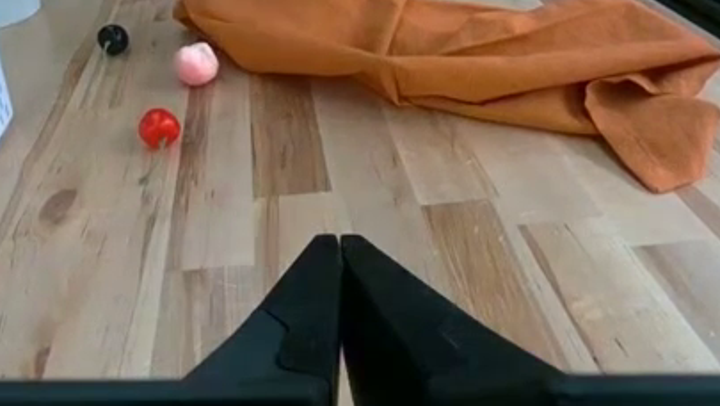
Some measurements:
(1) The spot at pixel (192, 353): more than 0.1 m from the lens or not? Yes or no?
Solution: yes
(2) Distance of the spot at pixel (342, 194) from the lens? Roughly is fine.
Solution: About 0.32 m.
(3) The spot at pixel (342, 194) and the spot at pixel (623, 180): distance? Roughly is fine.
Solution: Roughly 0.15 m.
(4) Say which is nearer to the lens: the spot at pixel (623, 180) or the spot at pixel (642, 339).
Solution: The closer one is the spot at pixel (642, 339).
(5) The spot at pixel (662, 346) and the spot at pixel (352, 193): how much farther off is the second one? Roughly is fine.
Solution: Roughly 0.06 m.
